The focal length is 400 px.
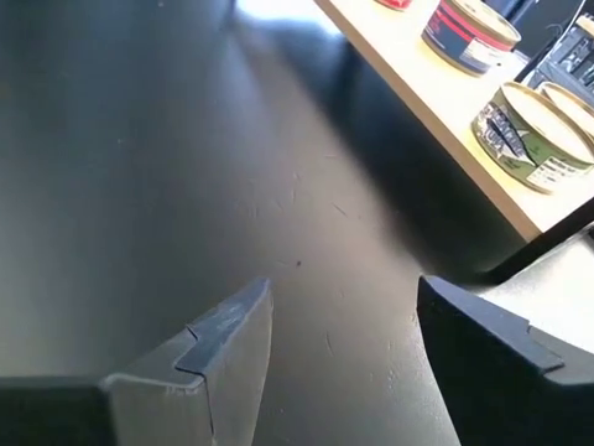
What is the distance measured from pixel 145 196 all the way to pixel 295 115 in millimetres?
136

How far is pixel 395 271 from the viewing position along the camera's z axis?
0.750 ft

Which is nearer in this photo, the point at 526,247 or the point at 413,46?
the point at 526,247

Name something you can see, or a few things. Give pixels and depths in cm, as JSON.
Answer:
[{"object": "shelf", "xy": [442, 100], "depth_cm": 30.6}]

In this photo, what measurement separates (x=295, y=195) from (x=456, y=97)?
182mm

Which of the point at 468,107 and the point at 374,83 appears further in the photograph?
the point at 374,83

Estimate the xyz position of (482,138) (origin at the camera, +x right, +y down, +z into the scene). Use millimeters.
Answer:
(131, -60, 280)

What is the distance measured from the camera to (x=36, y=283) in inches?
5.75

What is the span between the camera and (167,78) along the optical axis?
254 mm

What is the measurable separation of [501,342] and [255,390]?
0.050 metres

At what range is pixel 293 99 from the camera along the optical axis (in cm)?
30.2

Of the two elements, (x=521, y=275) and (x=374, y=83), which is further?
(x=374, y=83)

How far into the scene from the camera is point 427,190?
0.302 metres

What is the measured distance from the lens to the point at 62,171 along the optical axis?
0.180 metres

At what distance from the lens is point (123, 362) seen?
0.462 feet

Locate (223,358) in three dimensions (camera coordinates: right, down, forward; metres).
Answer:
(-0.012, 0.022, 0.065)

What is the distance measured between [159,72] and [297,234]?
0.137 metres

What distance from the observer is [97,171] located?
0.615 feet
